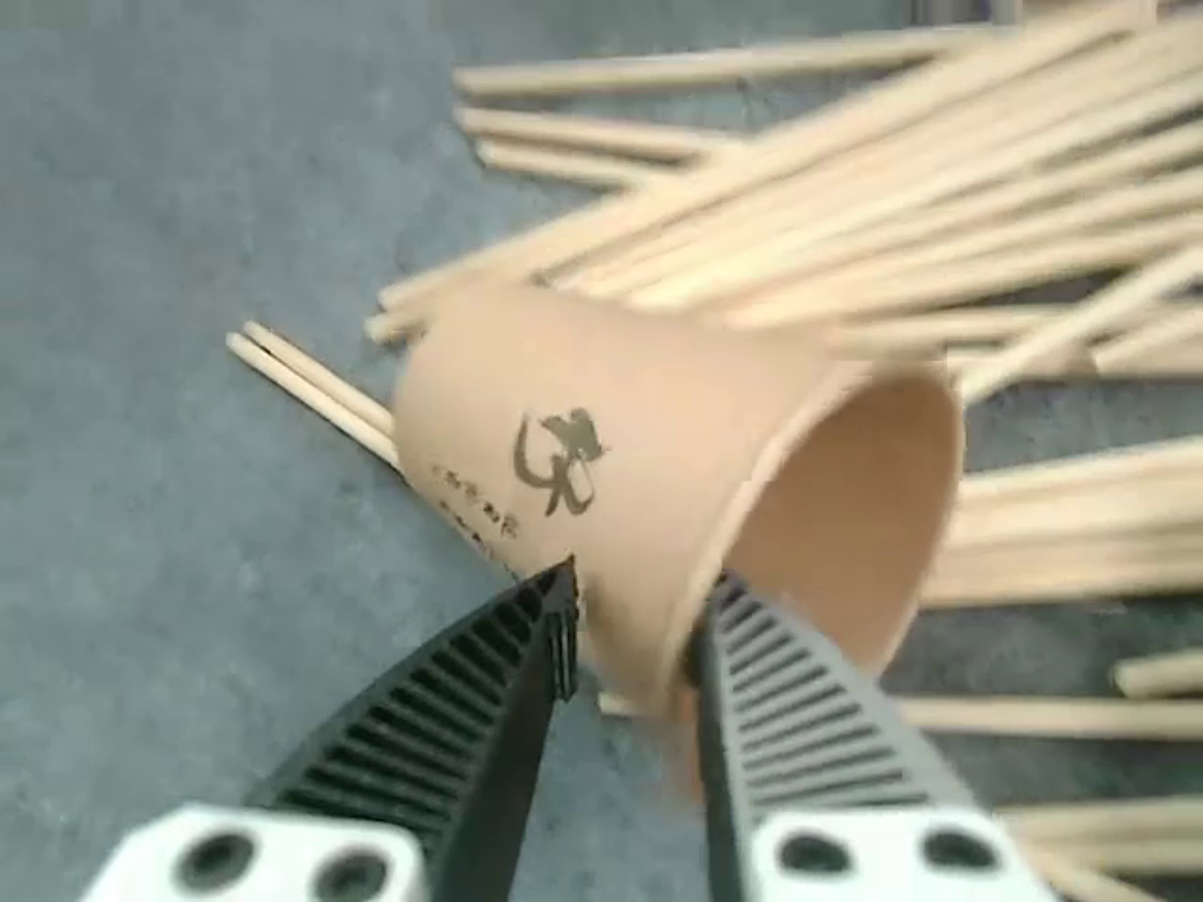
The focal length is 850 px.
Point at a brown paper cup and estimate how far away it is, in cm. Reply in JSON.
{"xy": [662, 450], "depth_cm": 12.6}
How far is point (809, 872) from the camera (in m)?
0.07
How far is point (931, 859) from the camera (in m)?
0.07
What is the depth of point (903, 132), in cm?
18.8
